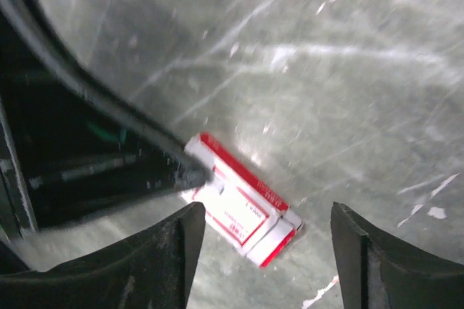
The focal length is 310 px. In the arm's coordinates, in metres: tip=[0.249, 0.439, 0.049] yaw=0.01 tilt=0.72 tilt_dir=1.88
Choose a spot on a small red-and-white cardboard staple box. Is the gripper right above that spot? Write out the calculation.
Small red-and-white cardboard staple box: pixel (251, 216)
Going straight down, the gripper lands at: (286, 189)
Offset right in the picture ≈ -0.017 m
Offset up in the picture ≈ -0.013 m
Picture right, in the arm's axes = (cos(yaw), sin(yaw)) = (cos(0.01), sin(0.01)) = (1.000, 0.010)
Picture up, in the arm's axes = (-sin(yaw), cos(yaw)) = (-0.010, 1.000)
Move = offset right × picture right + offset up × picture up = -0.017 × (1.000, 0.010) + (-0.013) × (-0.010, 1.000) = (-0.017, -0.013) m
New position = tip + move = (0.249, 0.439) + (-0.017, -0.013) = (0.232, 0.426) m
Distance to move = √((-0.017)² + (-0.013)²) = 0.021 m
Lined up (within 0.02 m)? 0.021 ≥ 0.02, so no
